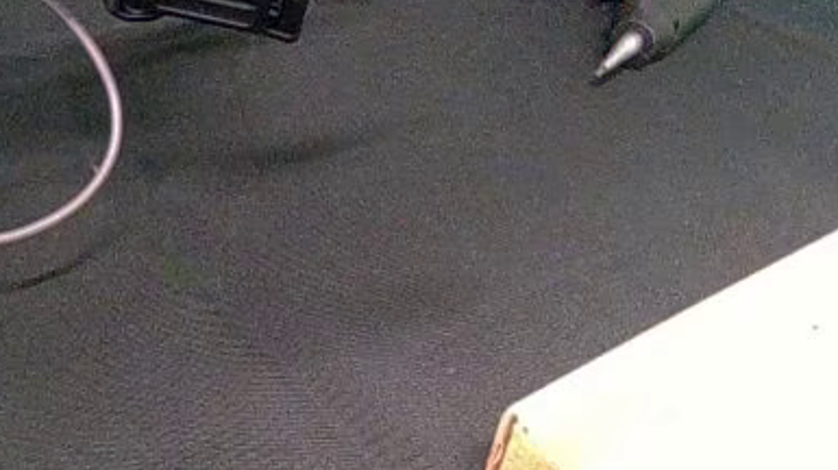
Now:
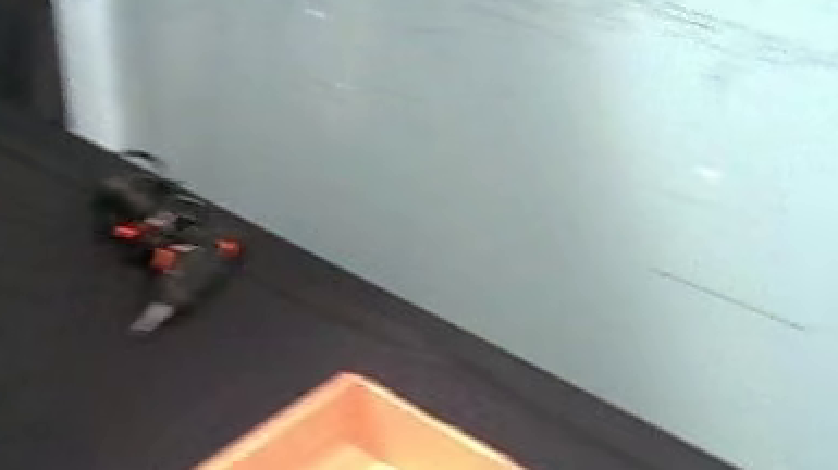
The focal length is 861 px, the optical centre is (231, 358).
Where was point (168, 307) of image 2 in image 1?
[642, 37]
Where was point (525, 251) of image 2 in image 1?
out of view
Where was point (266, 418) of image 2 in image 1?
[796, 209]
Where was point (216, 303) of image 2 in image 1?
[700, 45]
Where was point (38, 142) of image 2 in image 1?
out of view
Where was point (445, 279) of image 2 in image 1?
out of view
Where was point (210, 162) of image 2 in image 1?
out of view
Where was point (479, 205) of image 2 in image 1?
out of view
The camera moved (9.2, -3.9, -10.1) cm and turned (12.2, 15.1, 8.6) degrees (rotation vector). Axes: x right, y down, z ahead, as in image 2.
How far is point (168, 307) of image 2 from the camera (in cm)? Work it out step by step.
In image 1: (642, 37)
Lens distortion: small
Without the rotation = (642, 37) rotated by (-12.2, -15.1, -8.6) degrees = (343, 215)
Disparity in x = 343 - 168 = 175 px
Pixels from centre = 343 - 231 = 112 px
Depth = (focal length * move right - pixels from centre * move ahead) / disparity = (861 * 9.2 - 112 * (-10.1)) / 175 = (7921.2 - (-1131.2)) / 175 = 9052.4 / 175 = 51.7 cm
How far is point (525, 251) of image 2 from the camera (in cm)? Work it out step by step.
In image 1: out of view, so can't triangulate
Depth ≈ 79.2 cm
